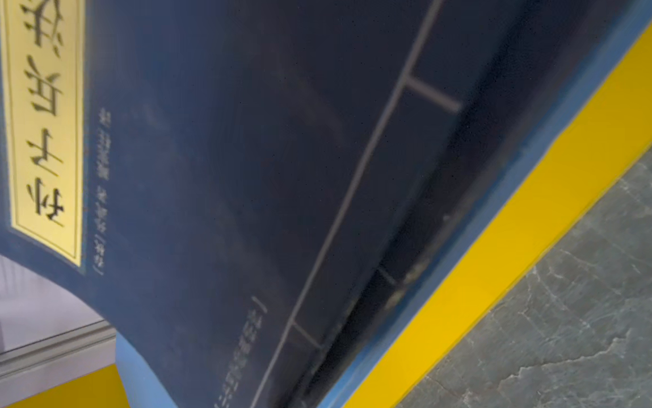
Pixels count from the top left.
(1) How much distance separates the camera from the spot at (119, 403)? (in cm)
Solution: 35.2 centimetres
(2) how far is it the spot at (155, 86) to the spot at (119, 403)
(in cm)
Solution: 37.9 centimetres
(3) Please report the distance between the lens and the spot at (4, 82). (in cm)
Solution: 9.7 centimetres
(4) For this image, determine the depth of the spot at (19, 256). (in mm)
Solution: 134 millimetres
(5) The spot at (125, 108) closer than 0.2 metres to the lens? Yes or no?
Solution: yes
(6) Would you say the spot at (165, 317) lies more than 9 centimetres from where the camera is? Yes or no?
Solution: yes
